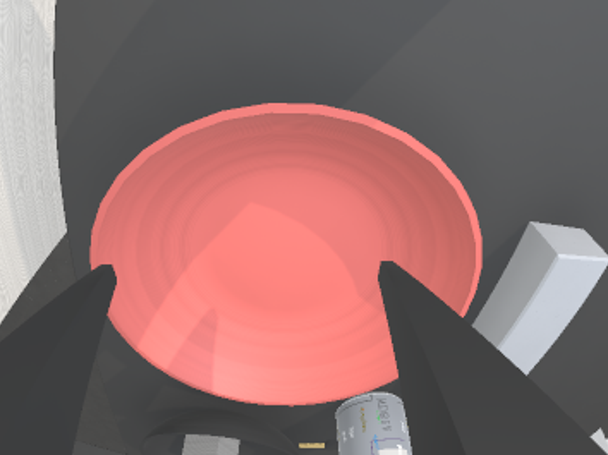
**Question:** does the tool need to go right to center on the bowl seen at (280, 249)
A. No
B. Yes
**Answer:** B

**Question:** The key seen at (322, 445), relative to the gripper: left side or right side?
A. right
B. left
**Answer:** A

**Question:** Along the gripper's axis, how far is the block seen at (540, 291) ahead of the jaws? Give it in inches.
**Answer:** 0.9 inches

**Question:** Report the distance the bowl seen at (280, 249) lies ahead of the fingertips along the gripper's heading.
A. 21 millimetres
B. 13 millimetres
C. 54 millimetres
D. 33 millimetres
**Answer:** C

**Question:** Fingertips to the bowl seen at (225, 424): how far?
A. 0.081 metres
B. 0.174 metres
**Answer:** B

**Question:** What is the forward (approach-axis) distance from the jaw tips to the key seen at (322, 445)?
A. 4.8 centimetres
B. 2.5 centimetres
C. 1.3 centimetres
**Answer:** A

